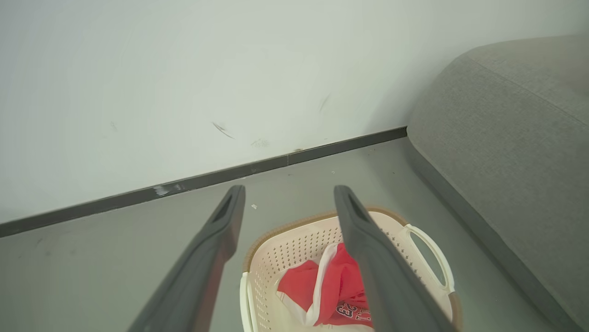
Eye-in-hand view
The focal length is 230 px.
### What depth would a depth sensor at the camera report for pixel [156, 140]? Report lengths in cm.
49.5

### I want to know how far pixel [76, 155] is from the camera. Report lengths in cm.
45.9

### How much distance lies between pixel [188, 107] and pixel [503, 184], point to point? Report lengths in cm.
61.3

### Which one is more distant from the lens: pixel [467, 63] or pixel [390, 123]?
pixel [390, 123]

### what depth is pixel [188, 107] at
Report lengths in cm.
46.6

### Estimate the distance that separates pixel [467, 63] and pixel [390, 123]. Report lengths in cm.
29.1

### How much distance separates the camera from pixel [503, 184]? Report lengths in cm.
38.4

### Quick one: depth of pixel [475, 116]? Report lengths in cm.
41.3

